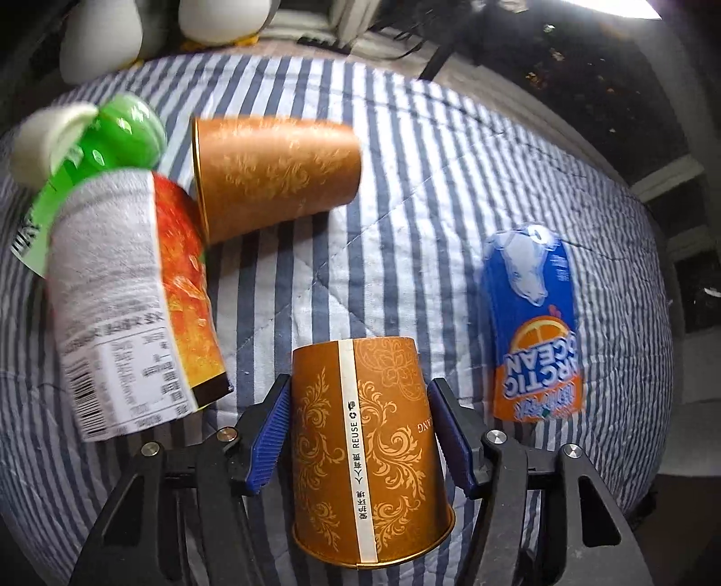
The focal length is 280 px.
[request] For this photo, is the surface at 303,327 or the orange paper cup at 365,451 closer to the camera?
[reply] The orange paper cup at 365,451
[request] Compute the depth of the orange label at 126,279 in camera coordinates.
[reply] Approx. 65 mm
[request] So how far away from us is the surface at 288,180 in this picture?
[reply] Approx. 114 mm
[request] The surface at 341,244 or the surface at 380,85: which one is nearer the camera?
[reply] The surface at 341,244
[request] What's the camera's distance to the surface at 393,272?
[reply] Approx. 175 mm
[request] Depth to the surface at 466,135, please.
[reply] Approx. 233 mm
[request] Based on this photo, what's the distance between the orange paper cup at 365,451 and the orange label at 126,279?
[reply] Approx. 97 mm
